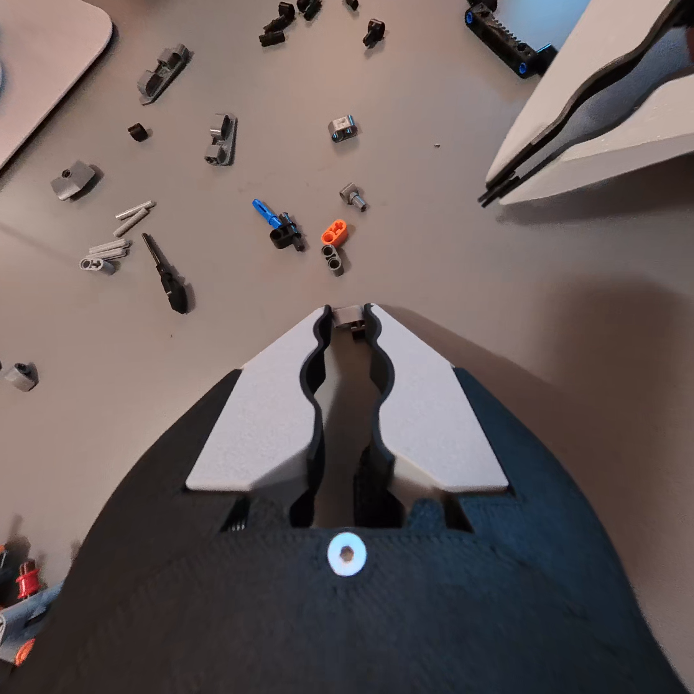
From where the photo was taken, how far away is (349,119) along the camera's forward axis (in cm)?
16.8

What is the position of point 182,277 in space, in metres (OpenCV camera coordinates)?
(-0.093, -0.040, 0.174)

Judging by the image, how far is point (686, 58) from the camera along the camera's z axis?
6.03 inches

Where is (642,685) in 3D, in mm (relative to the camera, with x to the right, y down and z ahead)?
(38, 44, 41)

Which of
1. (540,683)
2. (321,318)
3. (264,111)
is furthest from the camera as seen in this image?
(264,111)

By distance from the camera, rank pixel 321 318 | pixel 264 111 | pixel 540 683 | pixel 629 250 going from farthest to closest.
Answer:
pixel 264 111 > pixel 629 250 > pixel 321 318 > pixel 540 683

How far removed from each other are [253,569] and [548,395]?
0.439 ft

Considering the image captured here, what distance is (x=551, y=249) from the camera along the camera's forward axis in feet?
0.479

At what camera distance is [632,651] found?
4.4cm

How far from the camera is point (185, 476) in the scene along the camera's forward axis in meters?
0.066

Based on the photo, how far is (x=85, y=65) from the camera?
0.701 ft

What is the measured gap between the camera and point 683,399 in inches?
4.98

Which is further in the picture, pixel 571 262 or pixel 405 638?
pixel 571 262

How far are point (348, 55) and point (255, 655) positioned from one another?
0.868 ft

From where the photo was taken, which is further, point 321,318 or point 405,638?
point 321,318

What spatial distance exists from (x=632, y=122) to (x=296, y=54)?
19.7cm

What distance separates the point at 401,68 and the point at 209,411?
21.8 centimetres

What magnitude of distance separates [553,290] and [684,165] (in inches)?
3.47

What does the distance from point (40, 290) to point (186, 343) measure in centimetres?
10.6

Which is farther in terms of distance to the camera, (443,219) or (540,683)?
(443,219)

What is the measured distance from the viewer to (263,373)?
9.3cm

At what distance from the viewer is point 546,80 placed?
10.2cm

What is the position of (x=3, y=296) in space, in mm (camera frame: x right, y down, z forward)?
(-210, -32, 189)
